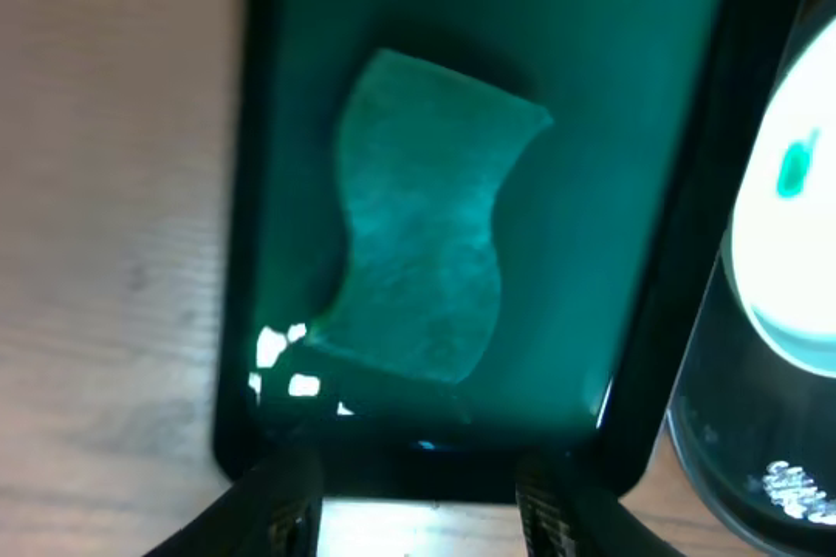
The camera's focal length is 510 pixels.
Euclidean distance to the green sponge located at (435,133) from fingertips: 11.9 cm
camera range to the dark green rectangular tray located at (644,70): 21.0 cm
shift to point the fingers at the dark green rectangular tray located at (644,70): Right 9.5 cm, up 5.9 cm
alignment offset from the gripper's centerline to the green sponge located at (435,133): Right 0.6 cm, up 4.0 cm
